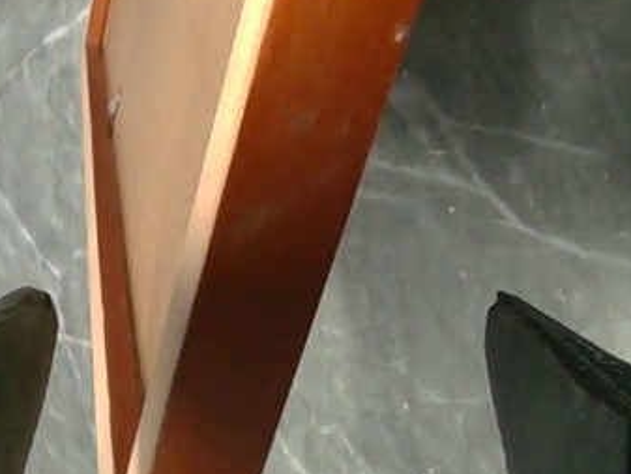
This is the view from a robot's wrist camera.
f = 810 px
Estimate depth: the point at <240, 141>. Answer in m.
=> It's roughly 0.103 meters from the lens.
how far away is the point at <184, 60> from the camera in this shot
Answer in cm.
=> Roughly 20.5 centimeters.
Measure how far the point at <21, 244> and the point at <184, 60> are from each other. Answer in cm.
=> Looks like 37.4 centimeters.
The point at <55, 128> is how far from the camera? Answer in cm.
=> Estimated at 48.6 centimeters.
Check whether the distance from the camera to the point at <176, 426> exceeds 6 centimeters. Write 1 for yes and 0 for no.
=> 1
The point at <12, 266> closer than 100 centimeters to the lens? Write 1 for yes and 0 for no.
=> 1
